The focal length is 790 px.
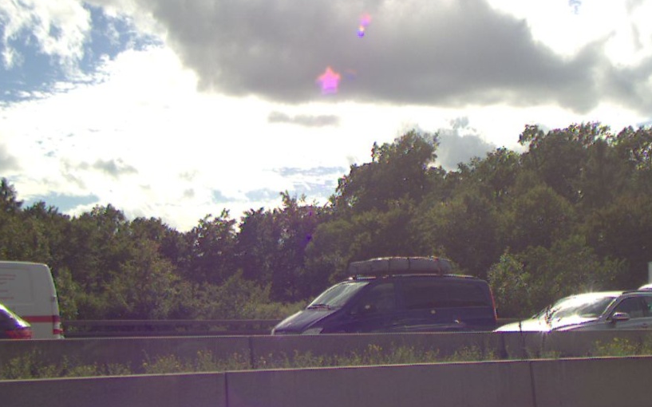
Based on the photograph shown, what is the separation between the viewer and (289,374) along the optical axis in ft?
21.9

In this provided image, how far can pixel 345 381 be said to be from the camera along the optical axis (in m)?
6.95

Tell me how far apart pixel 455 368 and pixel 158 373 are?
307 cm

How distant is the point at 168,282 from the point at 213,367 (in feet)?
105

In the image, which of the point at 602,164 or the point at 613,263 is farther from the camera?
the point at 602,164

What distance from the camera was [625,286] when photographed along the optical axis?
55.2 metres

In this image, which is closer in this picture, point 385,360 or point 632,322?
point 385,360

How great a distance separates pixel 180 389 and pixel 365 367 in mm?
1802

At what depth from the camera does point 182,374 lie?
6.13 meters

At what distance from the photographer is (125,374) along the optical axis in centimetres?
595

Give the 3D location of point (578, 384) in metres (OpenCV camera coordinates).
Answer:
(2.76, 1.91, 8.57)

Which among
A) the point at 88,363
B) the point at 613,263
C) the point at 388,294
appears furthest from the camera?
the point at 613,263

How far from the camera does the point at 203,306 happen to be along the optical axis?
36.5 m

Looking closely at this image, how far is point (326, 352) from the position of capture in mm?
7622

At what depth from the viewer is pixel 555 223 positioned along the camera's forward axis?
66.9 metres

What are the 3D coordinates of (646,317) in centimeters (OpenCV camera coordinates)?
(546, 189, 1352)

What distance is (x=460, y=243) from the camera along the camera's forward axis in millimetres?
67264

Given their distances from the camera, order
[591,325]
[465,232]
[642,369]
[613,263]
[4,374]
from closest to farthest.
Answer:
1. [4,374]
2. [642,369]
3. [591,325]
4. [613,263]
5. [465,232]

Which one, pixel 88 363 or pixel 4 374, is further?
pixel 88 363

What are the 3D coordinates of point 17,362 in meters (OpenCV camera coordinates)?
(-2.54, 1.25, 6.28)

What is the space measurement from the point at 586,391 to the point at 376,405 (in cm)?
281

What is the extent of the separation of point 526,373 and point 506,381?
0.92ft

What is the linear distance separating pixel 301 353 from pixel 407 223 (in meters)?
35.8
